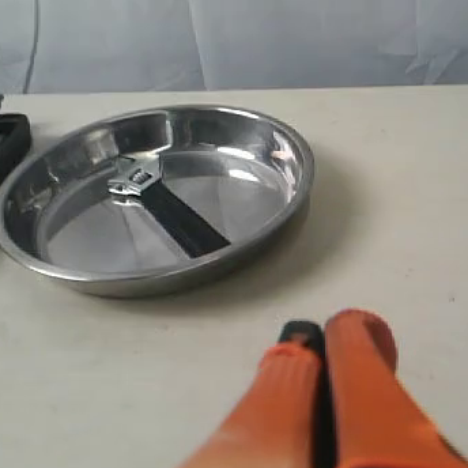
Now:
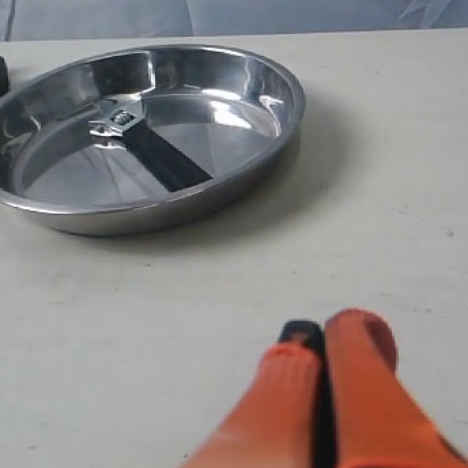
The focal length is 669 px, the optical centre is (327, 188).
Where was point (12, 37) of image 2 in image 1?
[31, 88]
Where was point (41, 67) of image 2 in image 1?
[61, 123]
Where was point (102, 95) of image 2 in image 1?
[121, 153]
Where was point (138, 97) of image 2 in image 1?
[154, 155]
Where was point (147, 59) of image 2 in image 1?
[165, 119]
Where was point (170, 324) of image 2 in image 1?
[187, 388]
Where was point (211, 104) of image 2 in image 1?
[224, 161]
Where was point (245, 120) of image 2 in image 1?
[257, 177]
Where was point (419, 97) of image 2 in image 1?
[424, 157]
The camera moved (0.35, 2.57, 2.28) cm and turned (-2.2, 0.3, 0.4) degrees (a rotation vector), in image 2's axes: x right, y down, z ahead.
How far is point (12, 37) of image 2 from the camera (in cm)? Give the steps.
Match in image 1: (31, 88)
Lens distortion: small
With the camera's turn undone = (31, 88) rotated by (2.2, -0.3, -0.4) degrees = (24, 63)
Disparity in y = 63 - 37 = 26 px
Pixels from centre = 63 - 188 = -125 px
Depth = (focal length * move down - pixels from centre * move ahead) / disparity = (669 * 2.57 - (-125) * 2.28) / 26 = (1719.33 - (-285)) / 26 = 2004.33 / 26 = 77.1 cm
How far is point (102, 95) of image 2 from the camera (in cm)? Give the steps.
Match in image 1: (121, 153)
Lens distortion: small
With the camera's turn undone = (121, 153) rotated by (2.2, -0.3, -0.4) degrees = (116, 129)
Disparity in y = 129 - 95 = 34 px
Pixels from centre = 129 - 188 = -59 px
Depth = (focal length * move down - pixels from centre * move ahead) / disparity = (669 * 2.57 - (-59) * 2.28) / 34 = (1719.33 - (-134.52)) / 34 = 1853.85 / 34 = 54.5 cm
